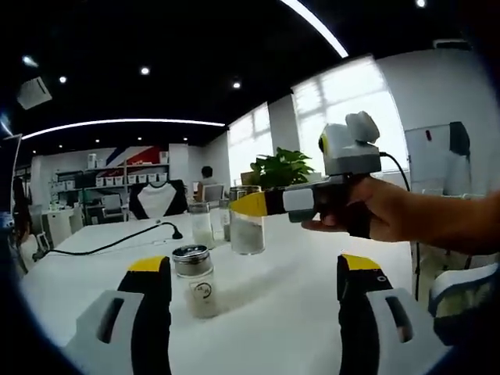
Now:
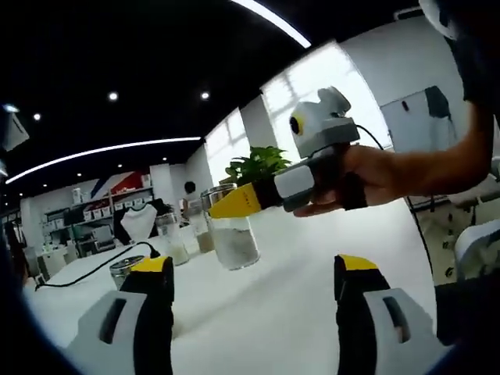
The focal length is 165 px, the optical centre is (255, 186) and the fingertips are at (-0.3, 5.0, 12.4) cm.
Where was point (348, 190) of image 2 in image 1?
[354, 218]
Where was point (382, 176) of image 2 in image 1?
[390, 214]
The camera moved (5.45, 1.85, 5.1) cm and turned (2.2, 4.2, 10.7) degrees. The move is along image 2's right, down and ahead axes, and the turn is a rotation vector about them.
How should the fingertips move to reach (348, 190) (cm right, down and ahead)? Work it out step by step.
In image 1: (354, 218)
Lens distortion: too large to triangulate
Depth by eye ≈ 15.5 cm
Right of the camera ≈ 9.9 cm
Down from the camera ≈ 0.4 cm
Offset = (right, down, depth) - fingertips = (9.9, 0.4, 15.5) - (-0.3, 5.0, 12.4) = (10.2, -4.6, 3.1) cm
Between the fingers? no
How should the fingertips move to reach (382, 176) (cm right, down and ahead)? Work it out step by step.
In image 1: (390, 214)
Lens distortion: too large to triangulate
Depth by eye ≈ 13.4 cm
Right of the camera ≈ 13.3 cm
Down from the camera ≈ -1.1 cm
Offset = (right, down, depth) - fingertips = (13.3, -1.1, 13.4) - (-0.3, 5.0, 12.4) = (13.6, -6.1, 1.0) cm
Between the fingers? no
